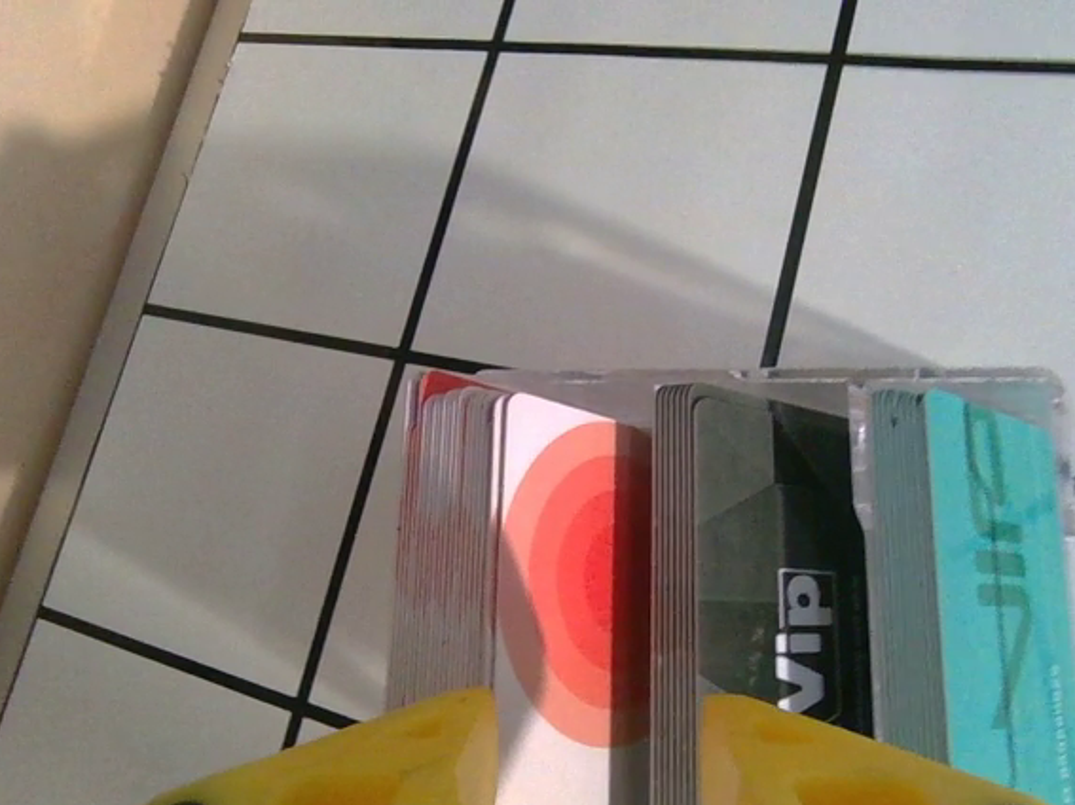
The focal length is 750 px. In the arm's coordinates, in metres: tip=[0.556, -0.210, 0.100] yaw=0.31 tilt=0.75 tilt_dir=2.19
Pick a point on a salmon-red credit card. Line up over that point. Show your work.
Salmon-red credit card: at (579, 571)
Spot straight below the gripper: (641, 714)
Gap right in the picture ≈ -0.008 m
Gap up in the picture ≈ 0.021 m
Picture right, in the arm's axes = (cos(yaw), sin(yaw)) = (cos(0.31), sin(0.31)) = (0.952, 0.305)
Picture up, in the arm's axes = (-sin(yaw), cos(yaw)) = (-0.305, 0.952)
Move = gap right · picture right + gap up · picture up = -0.008 · (0.952, 0.305) + 0.021 · (-0.305, 0.952) = (-0.014, 0.018) m
Target = tip + move = (0.556, -0.210) + (-0.014, 0.018) = (0.542, -0.192) m
Distance to move = √((-0.014)² + 0.018²) = 0.023 m
Lined up before the move (within 0.02 m)? 0.023 ≥ 0.02, so no
